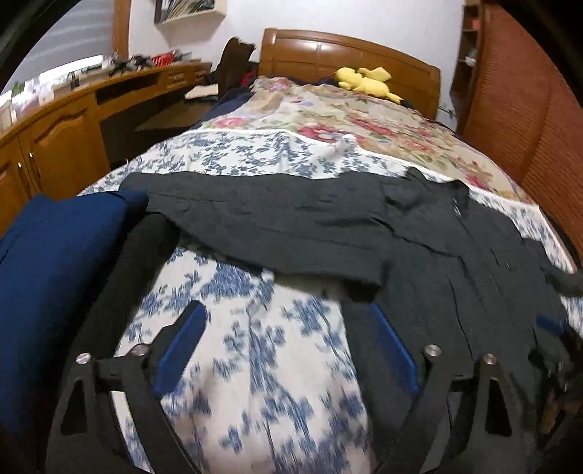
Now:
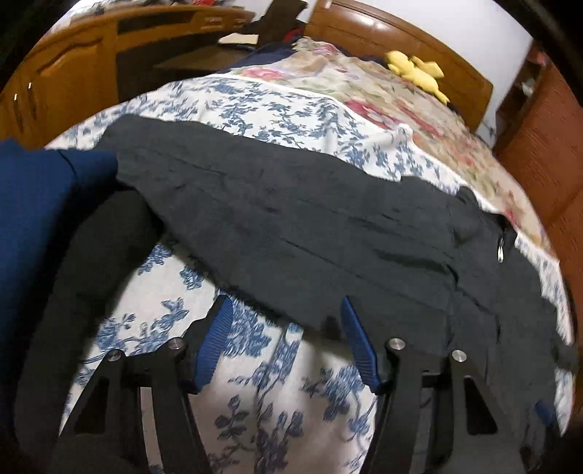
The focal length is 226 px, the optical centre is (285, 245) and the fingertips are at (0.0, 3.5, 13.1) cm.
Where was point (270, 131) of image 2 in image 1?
[239, 168]
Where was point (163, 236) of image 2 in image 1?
[181, 235]
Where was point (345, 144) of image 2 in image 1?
[296, 163]
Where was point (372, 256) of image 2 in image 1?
[318, 226]
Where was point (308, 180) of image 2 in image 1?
[268, 192]
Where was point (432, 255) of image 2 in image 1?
[364, 216]
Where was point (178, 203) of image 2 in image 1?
[186, 217]
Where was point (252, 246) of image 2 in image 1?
[237, 233]
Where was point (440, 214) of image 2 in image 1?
[372, 191]
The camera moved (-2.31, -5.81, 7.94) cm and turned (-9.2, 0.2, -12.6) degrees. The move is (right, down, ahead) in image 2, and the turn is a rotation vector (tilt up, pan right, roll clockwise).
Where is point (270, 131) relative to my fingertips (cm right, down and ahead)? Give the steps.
Match in image 1: (239, 168)
Lens distortion: too large to triangulate
Estimated depth ~ 24.4 cm
Right of the camera ~ -1.8 cm
Down from the camera ~ -13.6 cm
From the fingertips = (right, down, depth) - fingertips = (-1.8, -13.6, 24.4) - (0.0, 3.5, 13.1) = (-1.8, -17.1, 11.3) cm
Between the fingers? no
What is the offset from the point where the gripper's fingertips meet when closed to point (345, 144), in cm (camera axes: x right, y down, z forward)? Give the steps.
Match in image 1: (296, 163)
Lens distortion: too large to triangulate
Estimated depth ~ 26.4 cm
Right of the camera ~ 7.7 cm
Down from the camera ~ -13.2 cm
From the fingertips = (right, down, depth) - fingertips = (7.7, -13.2, 26.4) - (0.0, 3.5, 13.1) = (7.7, -16.7, 13.3) cm
Between the fingers? no
